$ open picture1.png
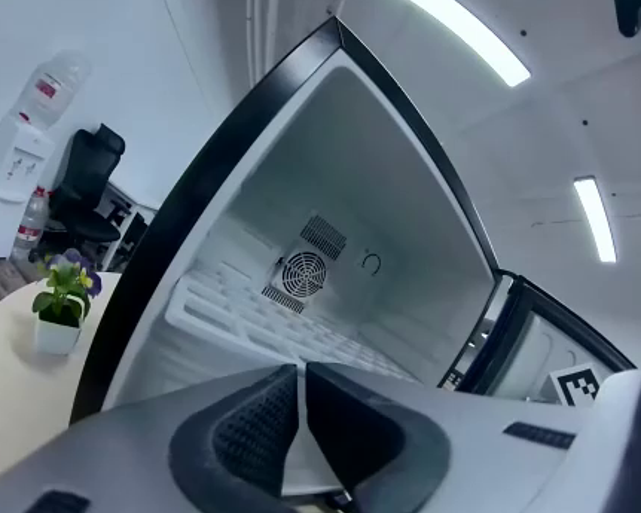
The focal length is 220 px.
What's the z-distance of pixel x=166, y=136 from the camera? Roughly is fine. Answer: roughly 207 centimeters
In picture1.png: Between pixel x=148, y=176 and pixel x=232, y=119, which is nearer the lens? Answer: pixel x=232, y=119
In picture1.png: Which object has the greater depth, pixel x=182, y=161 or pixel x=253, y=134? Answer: pixel x=182, y=161
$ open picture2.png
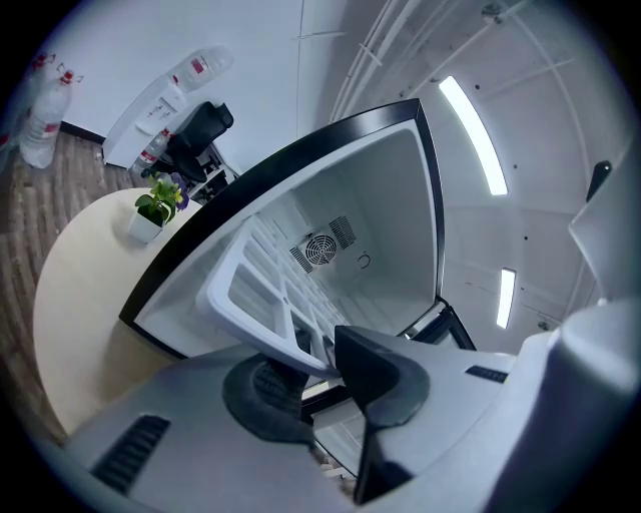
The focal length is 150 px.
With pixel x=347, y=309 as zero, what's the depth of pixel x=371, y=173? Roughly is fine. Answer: roughly -18 centimeters
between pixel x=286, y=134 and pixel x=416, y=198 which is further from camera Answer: pixel x=286, y=134
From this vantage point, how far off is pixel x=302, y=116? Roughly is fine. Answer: roughly 229 centimeters
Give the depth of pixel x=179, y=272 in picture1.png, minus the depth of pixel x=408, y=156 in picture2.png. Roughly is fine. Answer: -3 centimeters
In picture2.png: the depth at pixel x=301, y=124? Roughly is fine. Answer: roughly 254 centimeters
